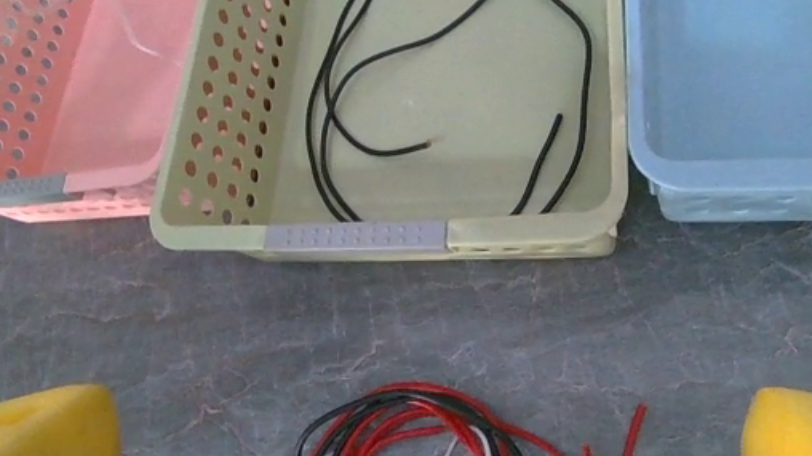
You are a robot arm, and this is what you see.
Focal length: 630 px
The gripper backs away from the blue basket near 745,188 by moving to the left.
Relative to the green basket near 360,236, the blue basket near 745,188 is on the right in the image.
